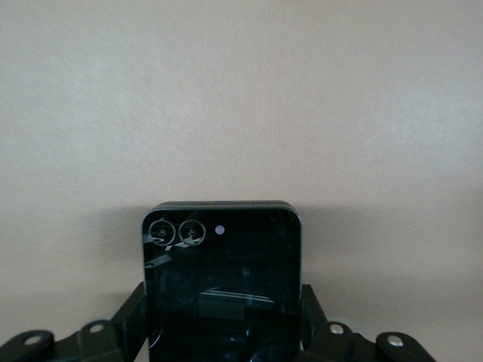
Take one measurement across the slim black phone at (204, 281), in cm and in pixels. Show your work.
Actual span ≈ 6.7 cm
Endpoints: (145, 281), (299, 281)
Apparent span = 299 - 145 = 154 px
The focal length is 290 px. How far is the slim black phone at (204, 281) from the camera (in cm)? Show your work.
Depth = focal length · actual span / apparent span = 290 · 6.7 / 154 = 12.6 cm
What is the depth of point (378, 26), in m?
0.187
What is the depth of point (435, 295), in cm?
20.1
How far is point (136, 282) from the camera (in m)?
0.174
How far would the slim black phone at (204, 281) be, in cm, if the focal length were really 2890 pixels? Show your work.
Depth = focal length · actual span / apparent span = 2890 · 6.7 / 154 = 125.7 cm
